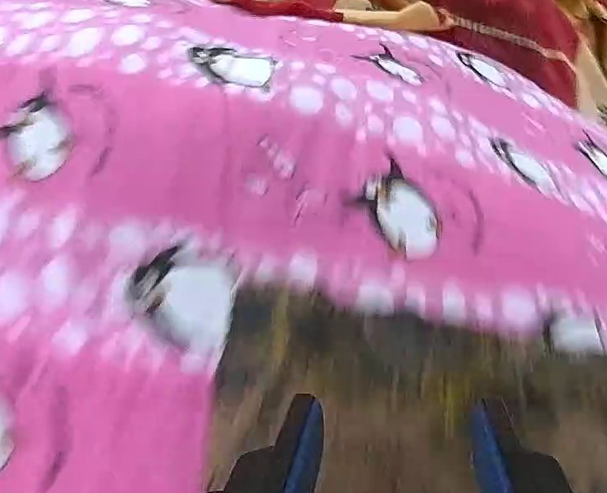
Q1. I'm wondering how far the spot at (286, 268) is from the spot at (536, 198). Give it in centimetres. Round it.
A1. 16

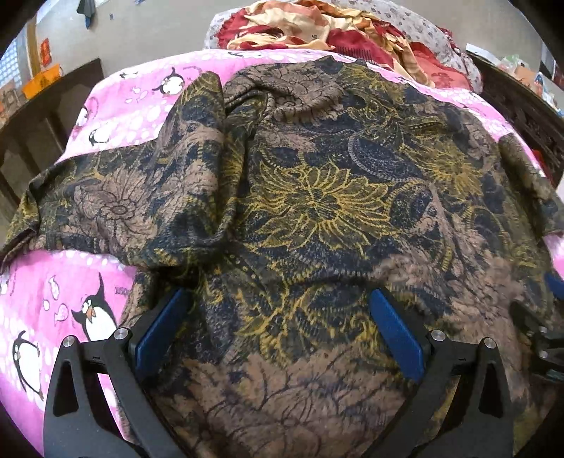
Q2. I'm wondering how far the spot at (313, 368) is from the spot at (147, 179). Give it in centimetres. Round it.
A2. 17

